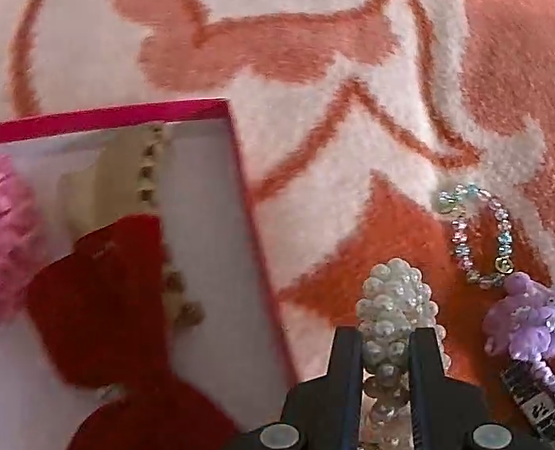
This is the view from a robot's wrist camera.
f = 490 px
(1) How much more distant from the viewpoint is the spot at pixel (265, 301) than the spot at pixel (80, 437)? Reply in plain English.
Solution: Approximately 2.1 in.
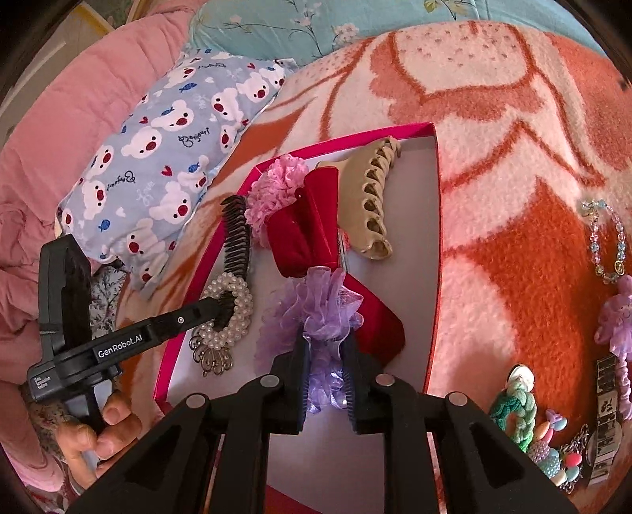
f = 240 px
(2) How much more distant from the viewpoint is the spot at pixel (465, 140) than the spot at pixel (471, 225)? Reply in plain English.
Solution: Approximately 1.2 in.
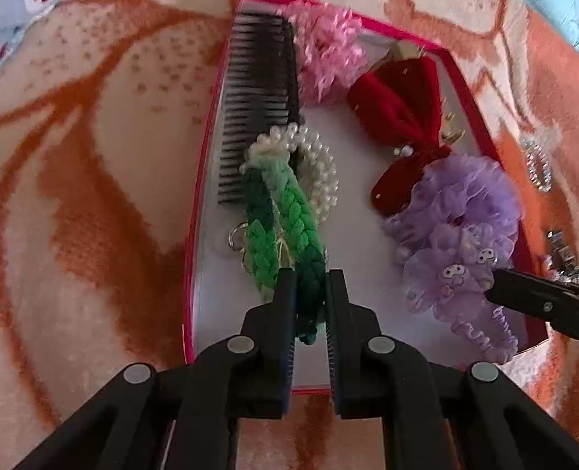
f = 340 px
(3) How much more distant from the viewpoint is the spot at pixel (346, 137) than the spot at pixel (472, 213)? Reply in plain English.
Solution: Approximately 1.7 in.
